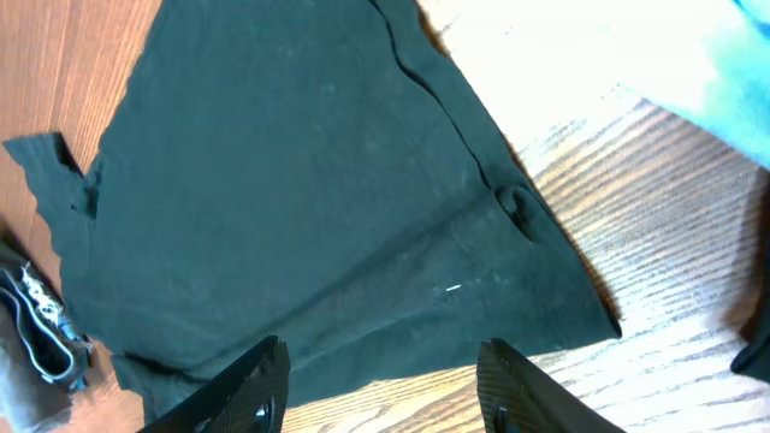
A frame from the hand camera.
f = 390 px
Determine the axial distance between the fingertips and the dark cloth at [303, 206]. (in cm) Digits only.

15

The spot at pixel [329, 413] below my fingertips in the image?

yes

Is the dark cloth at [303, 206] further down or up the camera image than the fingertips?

up

